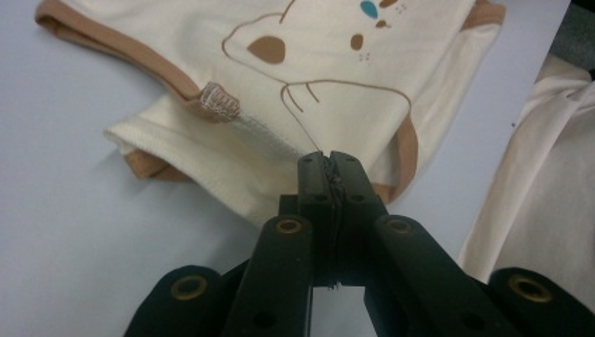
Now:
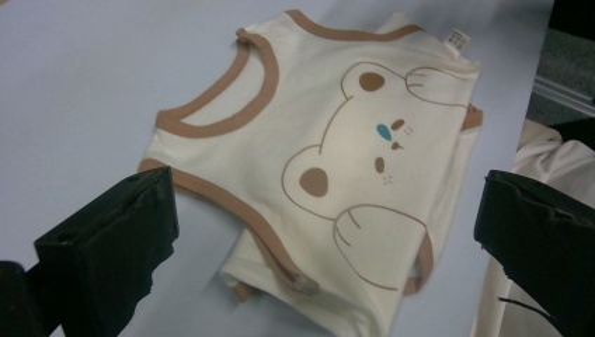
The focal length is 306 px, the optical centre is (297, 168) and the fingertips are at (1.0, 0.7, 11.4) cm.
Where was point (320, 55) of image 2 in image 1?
out of view
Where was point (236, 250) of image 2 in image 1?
[142, 112]
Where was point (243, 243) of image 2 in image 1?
[155, 106]
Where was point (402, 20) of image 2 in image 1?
out of view
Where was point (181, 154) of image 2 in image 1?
[102, 7]
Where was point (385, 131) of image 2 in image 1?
[370, 8]
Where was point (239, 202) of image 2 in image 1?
[162, 61]
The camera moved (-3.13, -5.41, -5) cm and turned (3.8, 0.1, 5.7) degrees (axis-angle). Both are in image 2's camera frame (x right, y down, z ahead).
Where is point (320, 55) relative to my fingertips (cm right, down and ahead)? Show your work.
In image 1: out of view, so can't triangulate
Estimated depth ≈ 29.0 cm
Right of the camera = (x - centre x) · depth / focal length = (320 - 297) · 29.0 / 306 = 2.2 cm
Down from the camera = (y - centre y) · depth / focal length = (55 - 168) · 29.0 / 306 = -10.7 cm
From the fingertips = (right, down, depth) - fingertips = (2.2, -10.7, 29.0) - (1.0, 0.7, 11.4) = (1.2, -11.4, 17.6) cm
Between the fingers? no
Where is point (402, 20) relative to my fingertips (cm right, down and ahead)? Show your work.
In image 1: out of view, so can't triangulate
Estimated depth ≈ 30.6 cm
Right of the camera ≈ 10.5 cm
Down from the camera ≈ -15.0 cm
From the fingertips = (right, down, depth) - fingertips = (10.5, -15.0, 30.6) - (1.0, 0.7, 11.4) = (9.5, -15.7, 19.2) cm
Between the fingers? no
